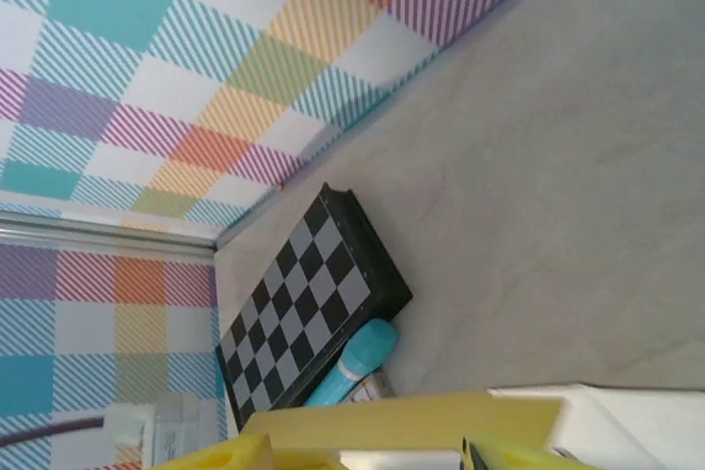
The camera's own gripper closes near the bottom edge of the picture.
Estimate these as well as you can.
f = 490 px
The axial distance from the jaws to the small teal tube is 36.4 cm.
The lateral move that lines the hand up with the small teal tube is 1.3 cm to the right.
